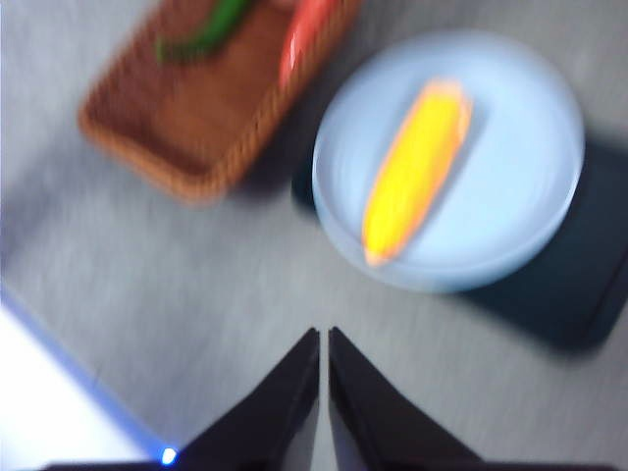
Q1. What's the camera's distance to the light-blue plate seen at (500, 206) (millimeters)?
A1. Roughly 344 mm from the viewpoint.

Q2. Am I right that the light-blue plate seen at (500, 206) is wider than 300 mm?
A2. nope

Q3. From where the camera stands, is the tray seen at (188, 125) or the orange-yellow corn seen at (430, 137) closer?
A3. It looks like the orange-yellow corn is nearer.

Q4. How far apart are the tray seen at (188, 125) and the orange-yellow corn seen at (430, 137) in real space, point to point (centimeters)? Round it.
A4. Estimated: 25 cm.

